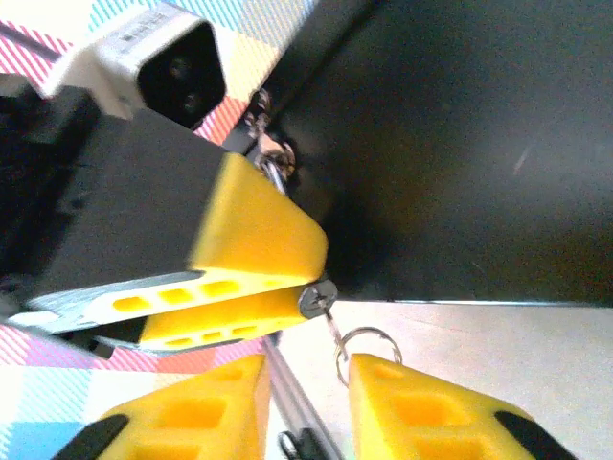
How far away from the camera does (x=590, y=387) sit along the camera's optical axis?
7.54 inches

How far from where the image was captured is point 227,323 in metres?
0.130

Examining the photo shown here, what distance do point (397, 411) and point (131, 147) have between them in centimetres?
9.0

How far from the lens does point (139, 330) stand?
0.424 feet

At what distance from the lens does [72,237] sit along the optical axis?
3.46 inches

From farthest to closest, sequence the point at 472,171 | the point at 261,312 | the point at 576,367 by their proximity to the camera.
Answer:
the point at 576,367 > the point at 261,312 > the point at 472,171

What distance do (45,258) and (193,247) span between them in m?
0.044

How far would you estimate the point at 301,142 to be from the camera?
0.410ft

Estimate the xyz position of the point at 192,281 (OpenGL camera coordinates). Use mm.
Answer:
(-27, -12, -91)

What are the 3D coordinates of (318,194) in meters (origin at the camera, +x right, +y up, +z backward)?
(0.005, 0.012, -0.124)

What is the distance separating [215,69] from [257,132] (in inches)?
1.76

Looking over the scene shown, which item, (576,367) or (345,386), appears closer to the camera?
(576,367)

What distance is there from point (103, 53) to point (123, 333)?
105mm

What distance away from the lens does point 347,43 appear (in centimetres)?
9.6

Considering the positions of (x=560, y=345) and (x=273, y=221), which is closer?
(x=273, y=221)

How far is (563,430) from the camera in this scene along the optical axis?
0.199 m

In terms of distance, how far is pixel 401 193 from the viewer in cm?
9.5
